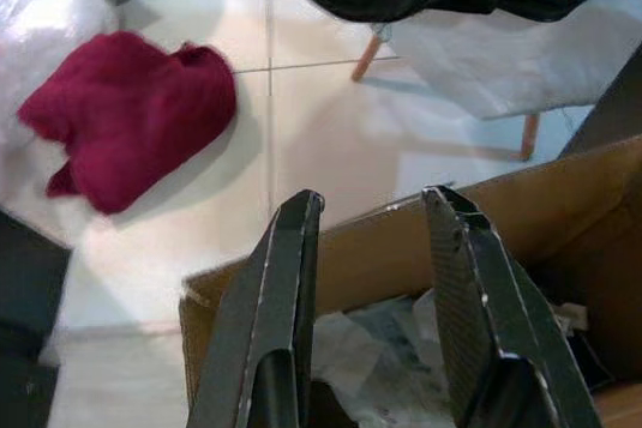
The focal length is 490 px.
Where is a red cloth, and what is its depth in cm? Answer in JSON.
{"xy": [131, 108], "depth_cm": 81.8}
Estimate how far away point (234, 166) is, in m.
0.924
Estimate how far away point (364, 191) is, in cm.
89.0
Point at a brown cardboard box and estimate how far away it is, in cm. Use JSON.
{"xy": [618, 240], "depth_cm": 51.9}
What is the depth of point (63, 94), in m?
0.789
